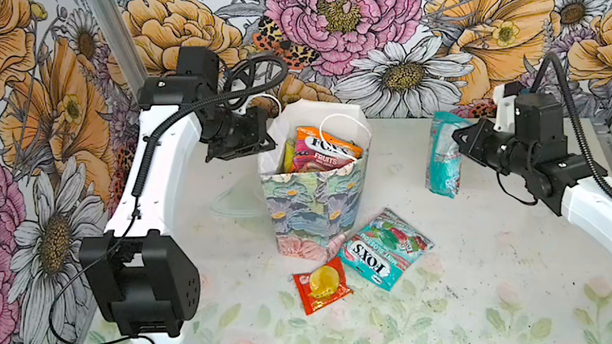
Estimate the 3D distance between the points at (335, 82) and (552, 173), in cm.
67.5
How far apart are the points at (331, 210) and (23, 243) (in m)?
0.51
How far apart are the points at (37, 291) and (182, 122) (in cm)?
49.0
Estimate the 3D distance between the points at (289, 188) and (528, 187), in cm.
39.0
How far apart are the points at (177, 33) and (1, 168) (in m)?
0.47
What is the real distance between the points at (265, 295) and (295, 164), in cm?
27.0
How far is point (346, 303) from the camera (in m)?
0.93
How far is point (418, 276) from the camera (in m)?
0.97
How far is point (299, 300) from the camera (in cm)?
92.8
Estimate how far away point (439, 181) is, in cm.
88.3
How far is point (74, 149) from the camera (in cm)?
92.4
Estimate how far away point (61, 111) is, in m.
0.89
